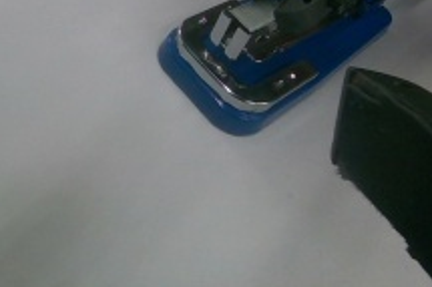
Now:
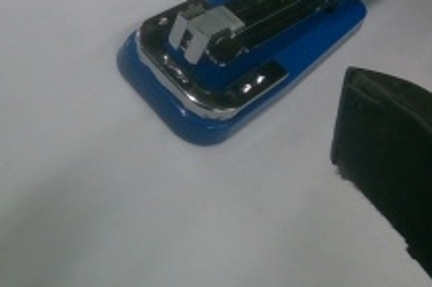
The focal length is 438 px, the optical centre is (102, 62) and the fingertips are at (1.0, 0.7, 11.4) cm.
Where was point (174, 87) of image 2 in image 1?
[214, 81]
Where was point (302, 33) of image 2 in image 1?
[331, 35]
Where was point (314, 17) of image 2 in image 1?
[343, 21]
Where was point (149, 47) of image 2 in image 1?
[190, 43]
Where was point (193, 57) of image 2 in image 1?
[233, 53]
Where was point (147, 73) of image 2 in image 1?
[187, 67]
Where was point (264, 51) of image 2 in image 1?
[296, 50]
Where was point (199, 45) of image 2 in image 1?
[239, 42]
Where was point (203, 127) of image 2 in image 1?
[239, 119]
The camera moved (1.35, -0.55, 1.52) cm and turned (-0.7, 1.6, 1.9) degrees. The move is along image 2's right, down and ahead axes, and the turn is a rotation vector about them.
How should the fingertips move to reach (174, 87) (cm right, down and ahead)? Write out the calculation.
Same point in image 1: (214, 81)
Lens distortion: small
Corrected for the turn = (214, 81) rotated by (0.7, -1.6, -1.9) degrees = (201, 72)
Parallax in x = 201 - 174 = 27 px
Pixels from centre = 201 - 102 = 99 px
Depth = (focal length * move right - pixels from centre * move ahead) / parallax = (438 * 1.35 - 99 * 1.52) / 27 = (591.3 - 150.48) / 27 = 440.82 / 27 = 16.3 cm
Right of the camera = (x - centre x) * depth / focal length = (174 - 102) * 16.3 / 438 = 2.7 cm
Down from the camera = (y - centre y) * depth / focal length = (87 - 62) * 16.3 / 438 = 0.9 cm
Offset = (right, down, depth) - fingertips = (2.7, 0.9, 16.3) - (1.0, 0.7, 11.4) = (1.7, 0.2, 4.9) cm
Is that point where the fingertips would close? no
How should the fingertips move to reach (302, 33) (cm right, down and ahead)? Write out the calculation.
Same point in image 1: (331, 35)
Lens distortion: small
Corrected for the turn = (331, 35) rotated by (0.7, -1.6, -1.9) degrees = (315, 23)
Parallax in x = 315 - 302 = 13 px
Pixels from centre = 315 - 102 = 213 px
Depth = (focal length * move right - pixels from centre * move ahead) / parallax = (438 * 1.35 - 213 * 1.52) / 13 = (591.3 - 323.76) / 13 = 267.54 / 13 = 20.6 cm
Right of the camera = (x - centre x) * depth / focal length = (302 - 102) * 20.6 / 438 = 9.4 cm
Down from the camera = (y - centre y) * depth / focal length = (33 - 62) * 20.6 / 438 = -1.4 cm
Offset = (right, down, depth) - fingertips = (9.4, -1.4, 20.6) - (1.0, 0.7, 11.4) = (8.4, -2.1, 9.2) cm
Is that point where the fingertips would close? no
